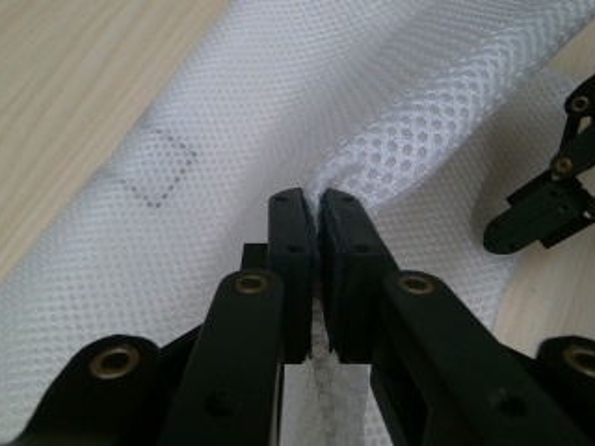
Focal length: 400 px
Tell me whether the spot at pixel (6, 342) is closer to the camera than the spot at pixel (218, 78). yep
Which object lies further away from the lens, the spot at pixel (582, 352) or the spot at pixel (110, 197)? the spot at pixel (110, 197)
What is the distance between the spot at pixel (79, 223) and the spot at pixel (218, 78), measured point to point? about 99 mm
If I'm looking through this camera, how far away is the spot at pixel (145, 171)? about 191 mm
